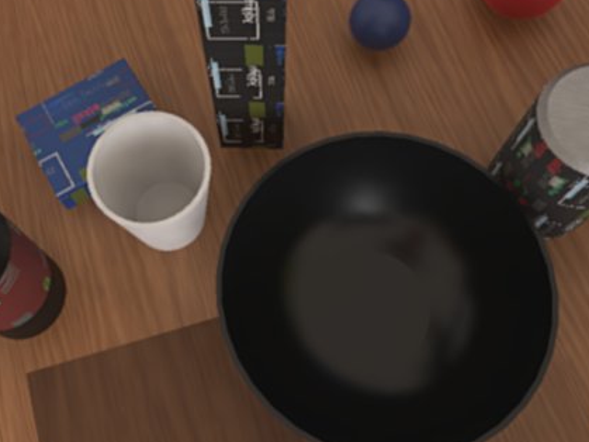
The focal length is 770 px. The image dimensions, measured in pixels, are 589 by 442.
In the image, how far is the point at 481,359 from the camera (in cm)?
47.5

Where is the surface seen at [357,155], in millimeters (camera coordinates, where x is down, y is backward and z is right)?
(-40, -480, 38)

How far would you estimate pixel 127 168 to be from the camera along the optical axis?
0.48 meters

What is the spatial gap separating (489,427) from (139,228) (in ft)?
0.69

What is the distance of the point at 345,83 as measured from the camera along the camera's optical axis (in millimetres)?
553

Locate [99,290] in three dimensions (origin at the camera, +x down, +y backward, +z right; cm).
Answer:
(4.6, -50.5, -12.9)

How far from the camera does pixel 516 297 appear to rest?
47.0cm

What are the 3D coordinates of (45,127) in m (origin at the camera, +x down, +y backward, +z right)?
(-0.063, -0.507, -0.169)

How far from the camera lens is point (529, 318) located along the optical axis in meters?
0.46

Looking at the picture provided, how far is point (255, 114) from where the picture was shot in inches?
18.97

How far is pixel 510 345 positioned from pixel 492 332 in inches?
0.65

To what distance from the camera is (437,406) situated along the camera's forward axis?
0.47 m

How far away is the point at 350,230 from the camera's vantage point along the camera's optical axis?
513mm

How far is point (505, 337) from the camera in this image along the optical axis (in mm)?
470
